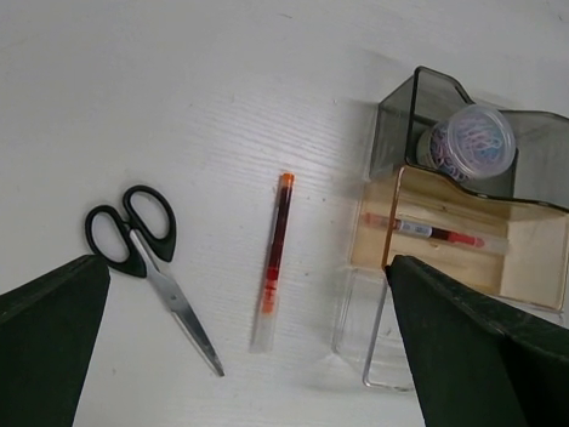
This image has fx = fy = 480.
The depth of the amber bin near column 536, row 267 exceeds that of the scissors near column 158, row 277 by 5.7 cm.
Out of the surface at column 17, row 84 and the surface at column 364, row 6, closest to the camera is the surface at column 17, row 84.
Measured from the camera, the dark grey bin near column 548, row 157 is 42.1 cm away.
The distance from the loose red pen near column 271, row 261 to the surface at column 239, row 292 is 3.5 cm.
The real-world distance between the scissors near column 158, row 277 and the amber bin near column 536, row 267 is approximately 31.2 cm.
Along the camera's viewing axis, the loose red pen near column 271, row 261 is 37.2 cm out.
